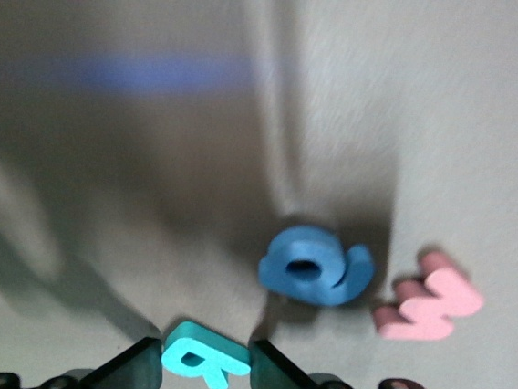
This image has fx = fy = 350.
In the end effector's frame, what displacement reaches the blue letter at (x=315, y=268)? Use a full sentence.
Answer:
To touch the blue letter at (x=315, y=268), the robot must shift its gripper 3.8 centimeters to the right, 5.2 centimeters up and 4.7 centimeters back.
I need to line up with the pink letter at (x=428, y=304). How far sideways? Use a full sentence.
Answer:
For the fingers to line up with the pink letter at (x=428, y=304), the hand should shift 7.5 centimeters to the right.
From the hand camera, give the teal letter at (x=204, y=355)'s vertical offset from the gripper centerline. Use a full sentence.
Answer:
In the tool frame, the up-or-down offset from the tool line to the teal letter at (x=204, y=355) is 1.3 centimeters up.
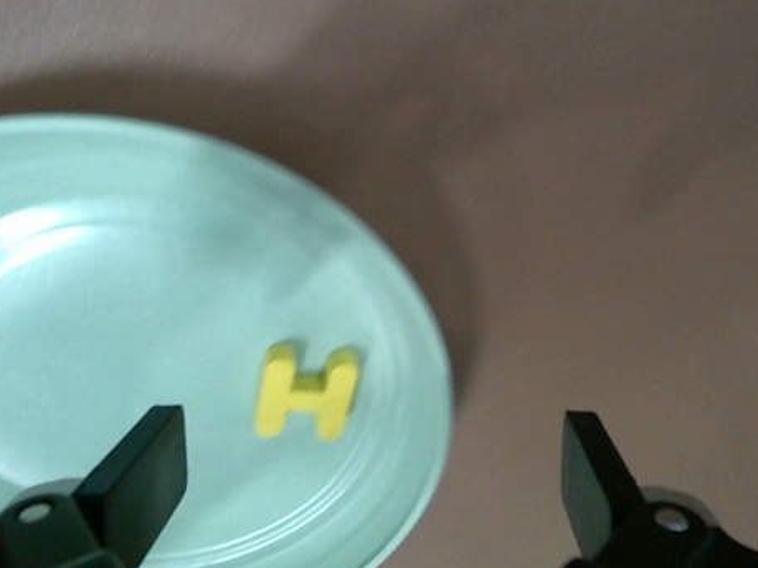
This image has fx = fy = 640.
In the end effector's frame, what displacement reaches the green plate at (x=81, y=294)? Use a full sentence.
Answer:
To touch the green plate at (x=81, y=294), the robot must shift its gripper 8.9 centimeters to the left, 3.2 centimeters up and 2.8 centimeters forward.
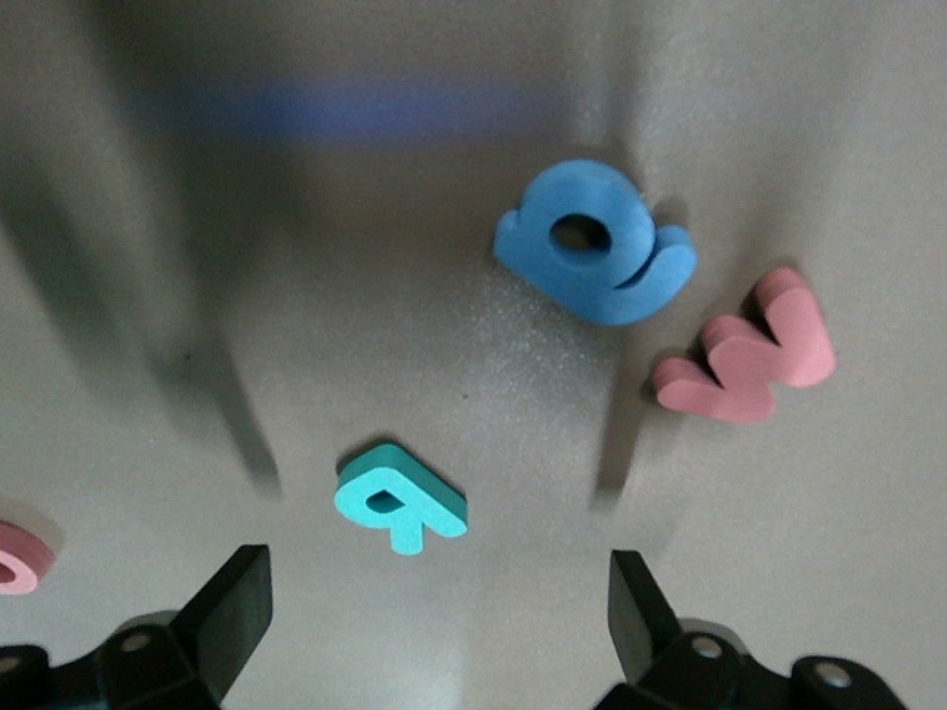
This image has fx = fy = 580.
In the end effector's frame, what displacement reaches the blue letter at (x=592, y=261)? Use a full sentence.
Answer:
To touch the blue letter at (x=592, y=261), the robot must shift its gripper 3.1 centimeters to the right, 8.5 centimeters up and 5.4 centimeters back.
